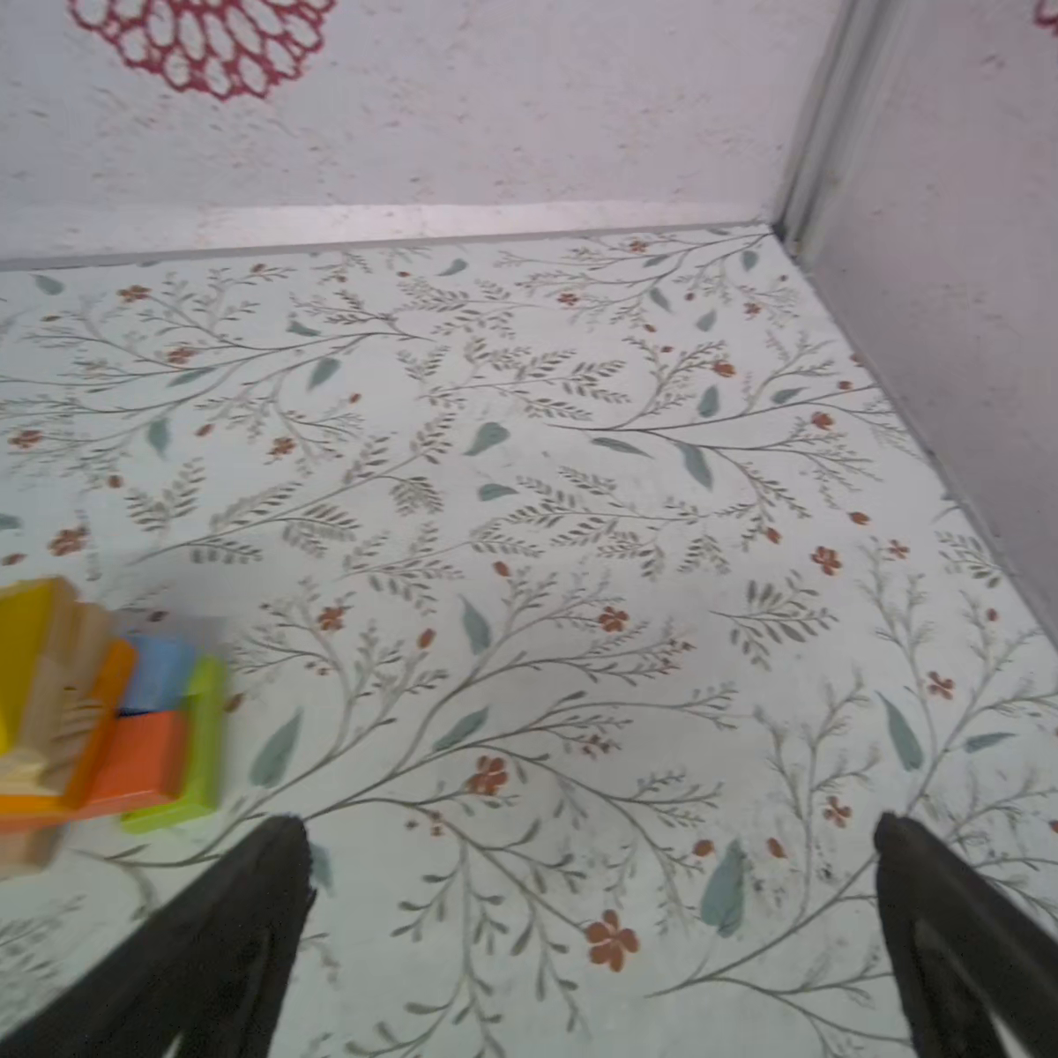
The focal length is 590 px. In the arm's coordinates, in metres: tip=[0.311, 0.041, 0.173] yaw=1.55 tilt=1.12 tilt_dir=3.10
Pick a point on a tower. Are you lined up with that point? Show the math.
Tower: pixel (55, 724)
Where the gripper would land if it went straight down: (569, 938)
Gap right in the image ≈ -0.173 m
Gap up in the image ≈ 0.051 m
Image right, in the arm's axes = (cos(yaw), sin(yaw)) = (cos(1.55), sin(1.55)) = (0.021, 1.000)
Image up, in the arm's axes = (-sin(yaw), cos(yaw)) = (-1.000, 0.021)
Move = gap right × image right + gap up × image up = -0.173 × (0.021, 1.000) + 0.051 × (-1.000, 0.021) = (-0.055, -0.172) m
New position = tip + move = (0.311, 0.041) + (-0.055, -0.172) = (0.256, -0.131) m
Length of the move = √((-0.055)² + (-0.172)²) = 0.181 m
Lined up (within 0.02 m)? 0.181 ≥ 0.02, so no
